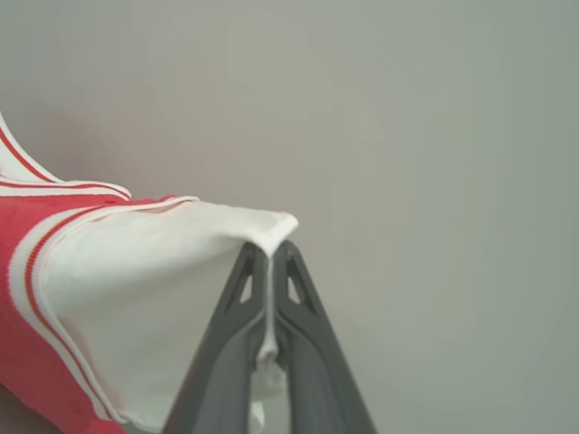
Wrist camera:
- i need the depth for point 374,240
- 12.1 in
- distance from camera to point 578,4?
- 9.3 in
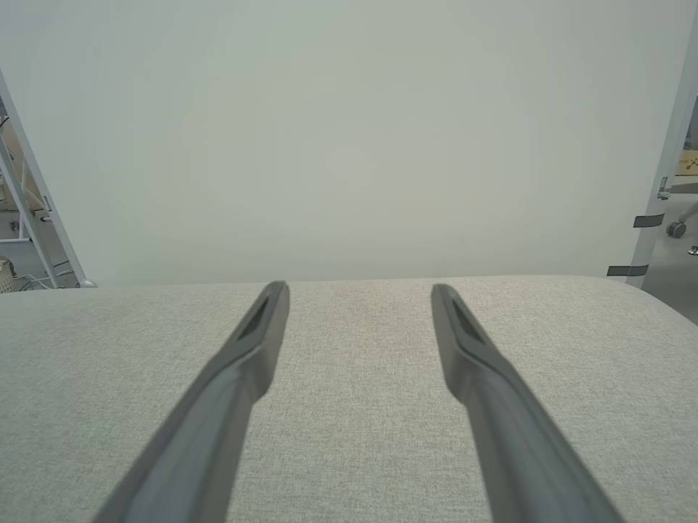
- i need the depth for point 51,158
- 28.5 in
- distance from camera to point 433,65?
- 21.0 in
